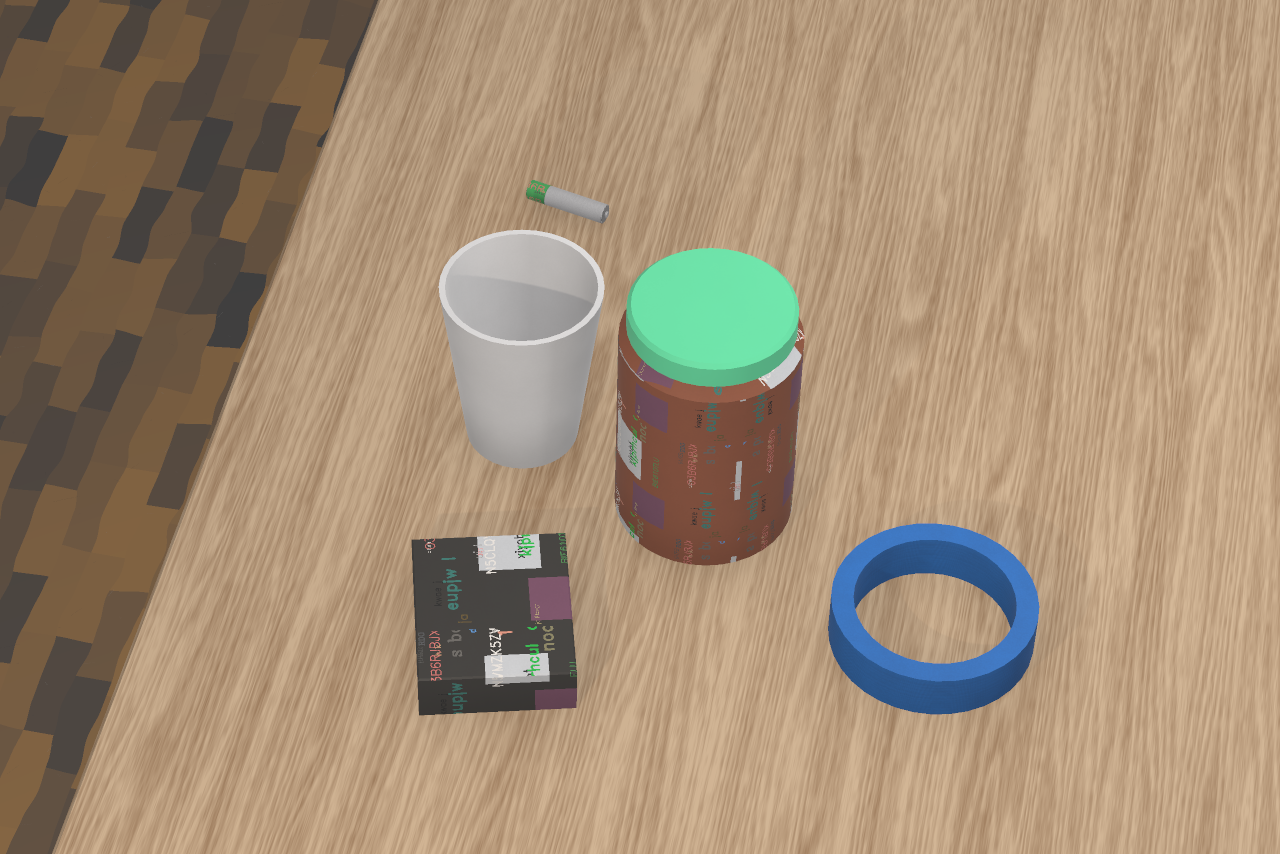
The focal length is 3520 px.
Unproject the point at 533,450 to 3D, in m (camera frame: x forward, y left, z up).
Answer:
(1.715, 0.052, -0.011)

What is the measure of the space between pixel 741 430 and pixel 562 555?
10.9 cm

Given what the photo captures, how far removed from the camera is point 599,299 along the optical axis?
1.669 meters

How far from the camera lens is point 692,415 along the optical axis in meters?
1.603

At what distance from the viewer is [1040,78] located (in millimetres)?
1934

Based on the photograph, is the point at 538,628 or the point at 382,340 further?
the point at 382,340

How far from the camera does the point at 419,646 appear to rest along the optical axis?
161.2cm

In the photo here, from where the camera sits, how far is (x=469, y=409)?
5.604ft

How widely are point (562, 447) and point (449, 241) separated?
165 mm

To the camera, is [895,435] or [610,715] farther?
[895,435]

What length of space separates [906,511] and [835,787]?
0.571 ft

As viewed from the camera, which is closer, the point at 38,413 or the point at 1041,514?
the point at 1041,514

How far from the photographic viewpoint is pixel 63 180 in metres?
3.231

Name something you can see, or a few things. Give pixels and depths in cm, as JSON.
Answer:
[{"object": "battery", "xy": [567, 201], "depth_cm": 184.5}, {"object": "jar", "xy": [707, 406], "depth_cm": 159.8}]

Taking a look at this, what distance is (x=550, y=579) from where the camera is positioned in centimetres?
164.2

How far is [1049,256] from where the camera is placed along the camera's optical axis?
1837mm

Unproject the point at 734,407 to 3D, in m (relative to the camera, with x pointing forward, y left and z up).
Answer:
(1.600, -0.043, 0.009)

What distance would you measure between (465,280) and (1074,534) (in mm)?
319
